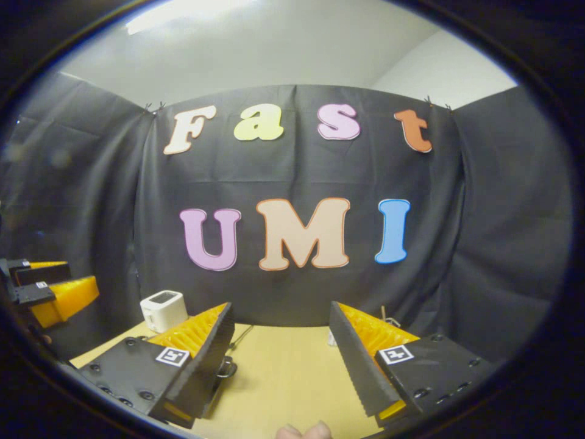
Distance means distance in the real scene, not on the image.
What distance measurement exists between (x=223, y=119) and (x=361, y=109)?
2.240 ft

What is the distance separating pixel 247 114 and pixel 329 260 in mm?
845

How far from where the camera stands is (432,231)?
75.1cm

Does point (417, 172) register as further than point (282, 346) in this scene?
Yes

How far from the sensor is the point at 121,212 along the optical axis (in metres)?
0.70

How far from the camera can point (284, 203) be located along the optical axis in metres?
0.79

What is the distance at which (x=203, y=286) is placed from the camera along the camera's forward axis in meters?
0.78

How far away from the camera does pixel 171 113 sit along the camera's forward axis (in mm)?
795

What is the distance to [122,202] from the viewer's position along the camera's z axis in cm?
70.8

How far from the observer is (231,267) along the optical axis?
0.78 metres

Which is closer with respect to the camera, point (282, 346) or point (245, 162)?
point (282, 346)

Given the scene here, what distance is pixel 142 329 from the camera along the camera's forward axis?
21.48 inches

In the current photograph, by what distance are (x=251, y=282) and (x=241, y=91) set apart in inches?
42.68

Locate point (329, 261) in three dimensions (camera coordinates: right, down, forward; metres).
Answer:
(0.157, 0.195, 0.786)

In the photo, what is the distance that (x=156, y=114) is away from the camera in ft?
2.63

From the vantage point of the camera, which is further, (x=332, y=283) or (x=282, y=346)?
(x=332, y=283)

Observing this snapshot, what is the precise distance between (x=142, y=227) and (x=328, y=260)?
0.92 metres

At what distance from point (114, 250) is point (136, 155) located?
23.10 inches

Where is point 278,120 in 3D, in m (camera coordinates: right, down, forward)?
(-0.057, -0.519, 0.799)

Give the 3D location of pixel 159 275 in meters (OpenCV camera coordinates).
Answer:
(-0.665, 0.315, 0.782)

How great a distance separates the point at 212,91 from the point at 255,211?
3.034 ft
